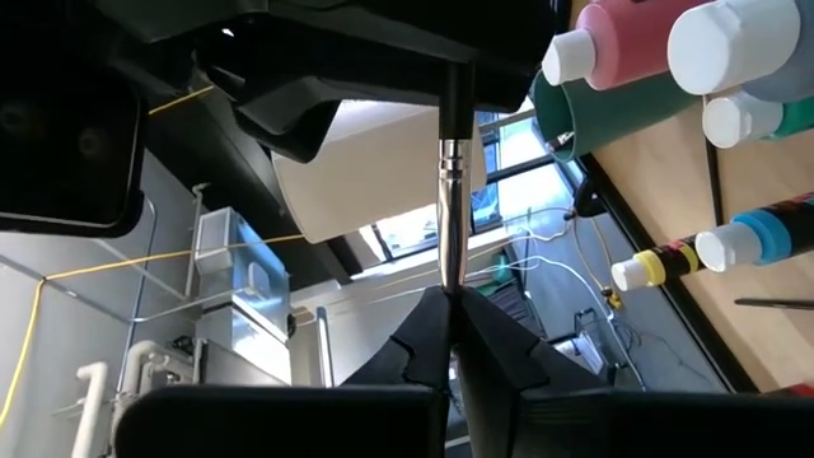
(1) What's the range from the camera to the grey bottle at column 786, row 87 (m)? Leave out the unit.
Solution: 0.135
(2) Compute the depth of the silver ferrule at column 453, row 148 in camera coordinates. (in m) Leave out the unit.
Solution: 0.092
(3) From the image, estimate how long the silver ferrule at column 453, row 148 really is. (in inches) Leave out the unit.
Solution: 1.4
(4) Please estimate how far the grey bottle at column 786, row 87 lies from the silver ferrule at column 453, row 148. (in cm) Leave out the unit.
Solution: 12.6
